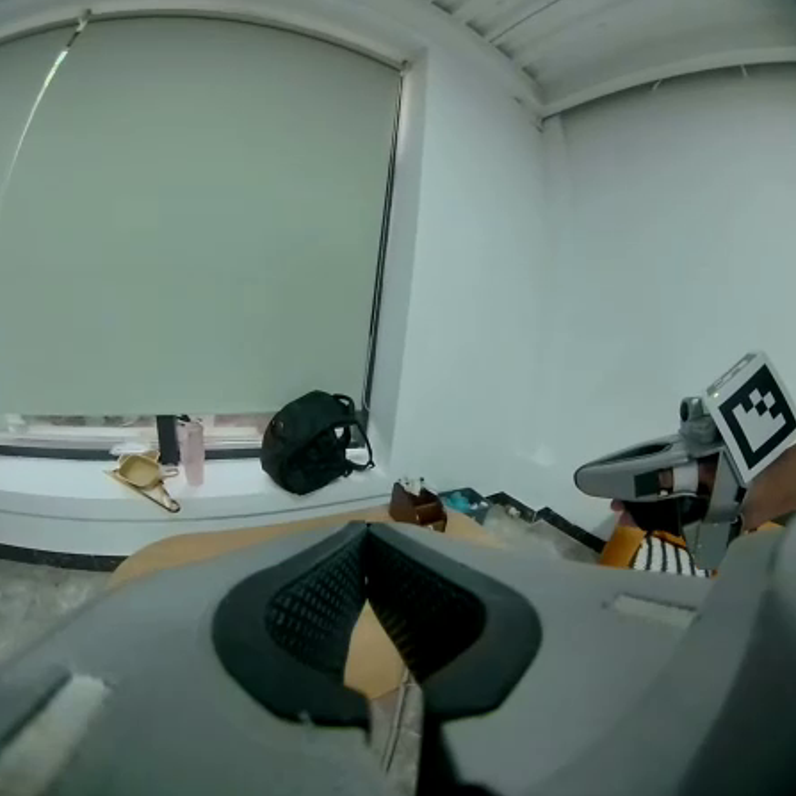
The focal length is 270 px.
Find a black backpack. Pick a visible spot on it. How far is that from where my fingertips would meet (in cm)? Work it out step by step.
Where the fingertips would meet: at (380, 520), depth ~ 11.0 cm
Black backpack: at (308, 435), depth ~ 89.8 cm
Ahead = object depth - fingertip depth = 89.8 - 11.0 = 78.8 cm
Right of the fingertips ~ -18.8 cm
Down from the fingertips ~ 8.0 cm
Distance = sqrt(ahead**2 + right**2 + down**2) = sqrt(78.8**2 + (-18.8)**2 + 8.0**2) = 81.4 cm
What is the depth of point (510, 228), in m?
1.17
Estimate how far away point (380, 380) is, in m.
1.24
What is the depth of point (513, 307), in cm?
127.9
